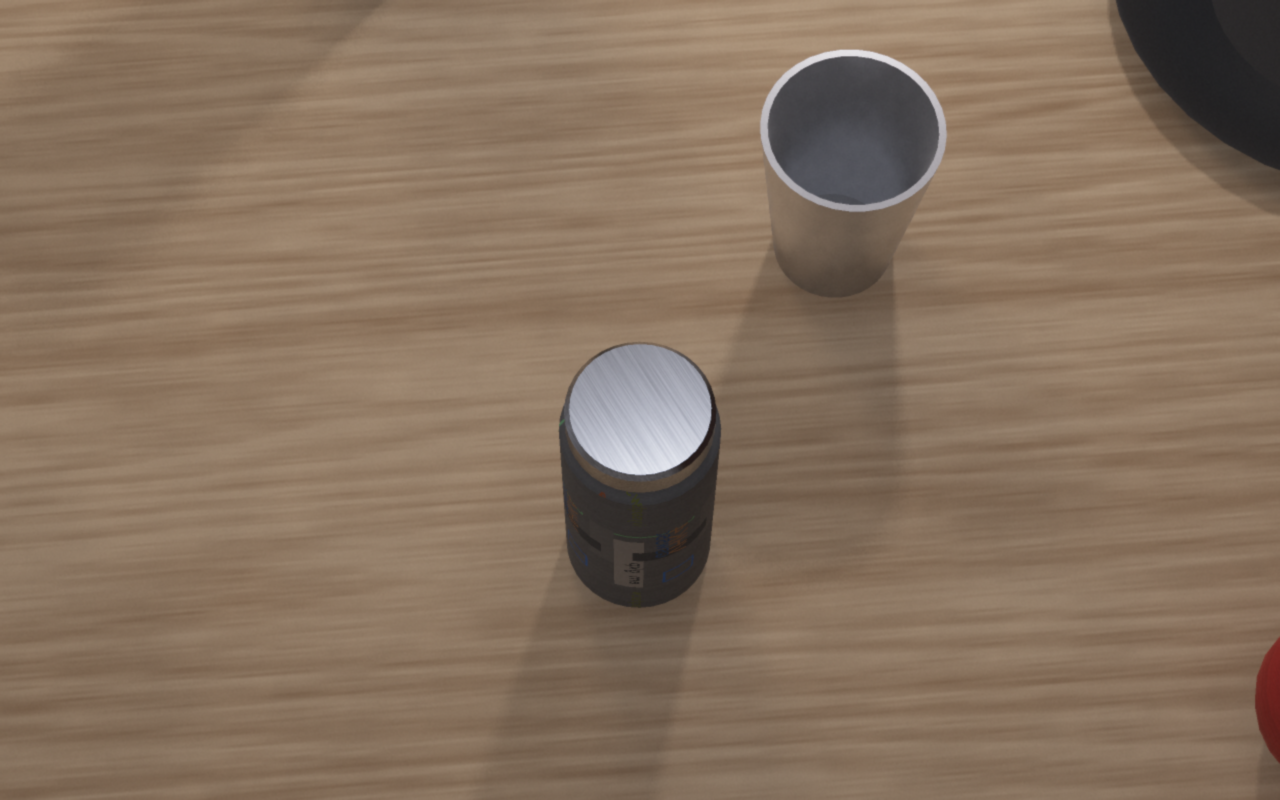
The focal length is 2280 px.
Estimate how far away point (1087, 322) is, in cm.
102.4
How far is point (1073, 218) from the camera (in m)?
1.045
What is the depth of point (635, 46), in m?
1.081
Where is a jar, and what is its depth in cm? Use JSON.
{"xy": [639, 473], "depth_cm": 83.6}
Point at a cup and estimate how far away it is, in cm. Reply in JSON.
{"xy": [848, 157], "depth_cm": 102.0}
